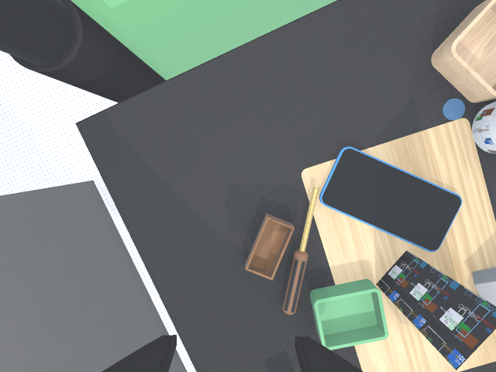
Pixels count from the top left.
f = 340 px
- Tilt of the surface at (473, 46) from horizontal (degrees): 0°
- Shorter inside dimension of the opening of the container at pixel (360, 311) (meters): 0.054 m
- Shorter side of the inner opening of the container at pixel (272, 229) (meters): 0.029 m
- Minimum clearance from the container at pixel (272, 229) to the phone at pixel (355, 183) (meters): 0.042 m
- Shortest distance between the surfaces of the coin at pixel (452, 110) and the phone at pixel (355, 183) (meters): 0.073 m
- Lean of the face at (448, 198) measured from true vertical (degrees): 90°
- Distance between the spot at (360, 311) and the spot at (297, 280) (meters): 0.090 m
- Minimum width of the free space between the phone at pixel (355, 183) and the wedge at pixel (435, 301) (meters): 0.009 m
